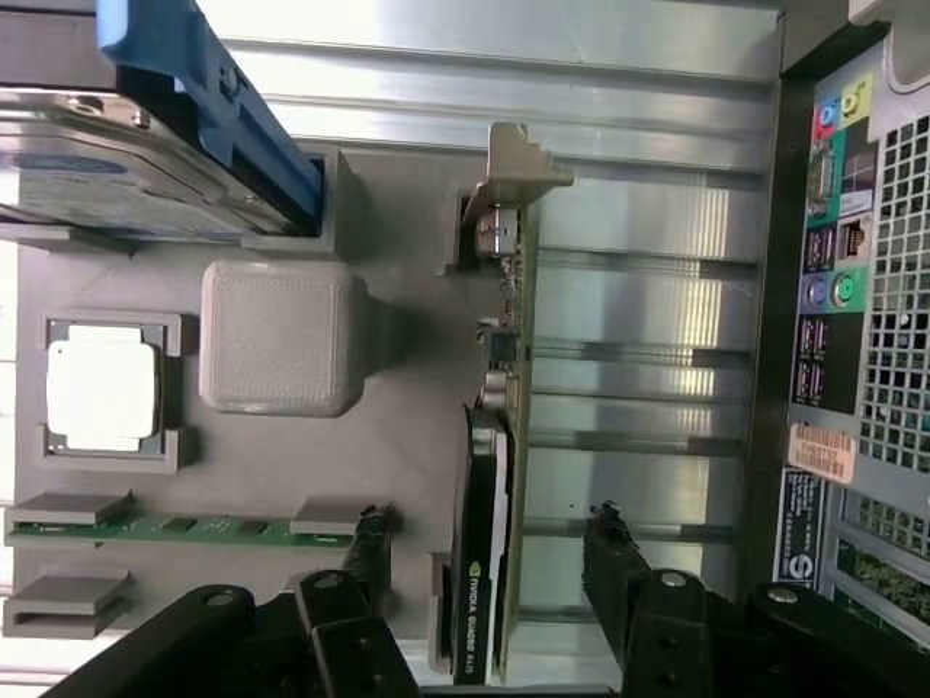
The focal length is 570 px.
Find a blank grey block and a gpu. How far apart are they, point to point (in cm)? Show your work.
Blank grey block: at (281, 338), depth ≈ 10.3 cm
Gpu: at (480, 611), depth ≈ 17.4 cm
Difference across the image ≈ 9.0 cm
Depth difference = 17.4 − 10.3 = 7.1 cm
Total distance = √(difference across the image² + depth difference²) = √(9.0² + 7.1²) = 11.5 cm
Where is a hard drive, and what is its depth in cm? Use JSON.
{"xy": [131, 159], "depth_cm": 12.2}
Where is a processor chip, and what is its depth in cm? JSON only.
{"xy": [102, 391], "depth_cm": 22.6}
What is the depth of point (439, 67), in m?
0.245
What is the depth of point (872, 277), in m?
0.196
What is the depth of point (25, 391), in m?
0.240
